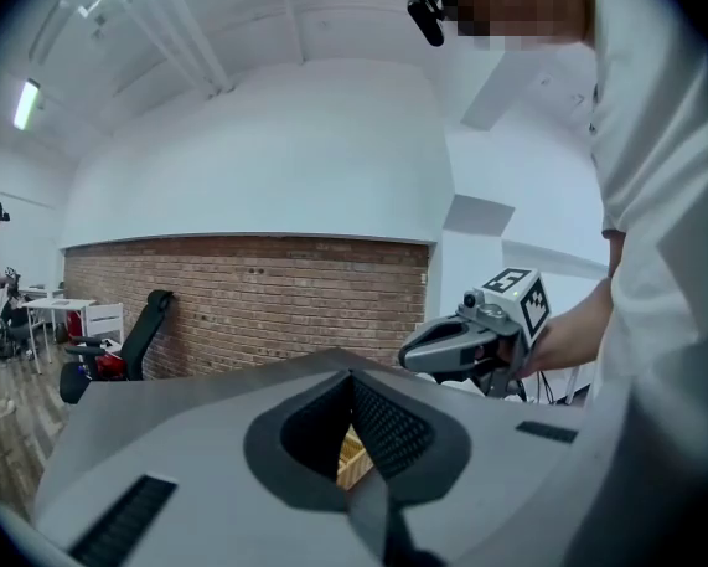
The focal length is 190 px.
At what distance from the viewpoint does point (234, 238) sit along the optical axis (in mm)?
1130

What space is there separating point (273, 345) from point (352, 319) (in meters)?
0.553

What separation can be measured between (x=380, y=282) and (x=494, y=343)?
3.233 ft

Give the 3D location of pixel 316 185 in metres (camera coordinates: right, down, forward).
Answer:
(-0.215, -0.575, 1.003)

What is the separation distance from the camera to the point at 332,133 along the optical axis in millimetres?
1007

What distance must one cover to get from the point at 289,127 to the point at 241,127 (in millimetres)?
404

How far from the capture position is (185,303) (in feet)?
3.689

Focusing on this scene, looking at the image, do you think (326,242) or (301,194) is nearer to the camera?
(301,194)

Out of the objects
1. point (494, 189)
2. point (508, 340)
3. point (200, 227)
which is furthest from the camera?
point (200, 227)

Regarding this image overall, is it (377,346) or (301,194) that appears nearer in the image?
(301,194)

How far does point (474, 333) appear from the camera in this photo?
18.5cm

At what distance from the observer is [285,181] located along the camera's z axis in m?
0.998

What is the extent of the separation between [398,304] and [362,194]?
702 mm

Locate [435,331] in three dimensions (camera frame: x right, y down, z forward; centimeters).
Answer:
(10.8, 6.4, 23.3)

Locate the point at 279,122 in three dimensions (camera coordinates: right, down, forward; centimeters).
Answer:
(-51.3, -112.9, 99.9)

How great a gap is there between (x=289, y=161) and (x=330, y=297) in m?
0.893

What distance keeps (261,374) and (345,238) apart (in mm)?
872

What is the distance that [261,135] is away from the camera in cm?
99.6

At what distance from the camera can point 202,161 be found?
98.7 centimetres

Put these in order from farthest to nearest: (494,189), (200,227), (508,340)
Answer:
(200,227) → (494,189) → (508,340)

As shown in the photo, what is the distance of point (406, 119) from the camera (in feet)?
3.352

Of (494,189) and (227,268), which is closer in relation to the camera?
(494,189)

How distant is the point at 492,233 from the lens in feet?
3.131
